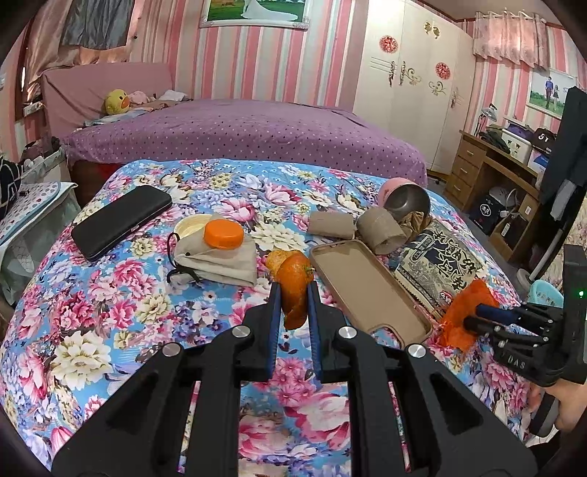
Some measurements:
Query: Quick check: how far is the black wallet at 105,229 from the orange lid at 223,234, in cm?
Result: about 17.1 cm
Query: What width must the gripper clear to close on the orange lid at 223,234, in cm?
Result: about 3.8 cm
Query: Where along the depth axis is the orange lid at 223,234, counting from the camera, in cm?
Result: about 20.9 cm
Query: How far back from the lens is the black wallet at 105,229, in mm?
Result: about 213 mm
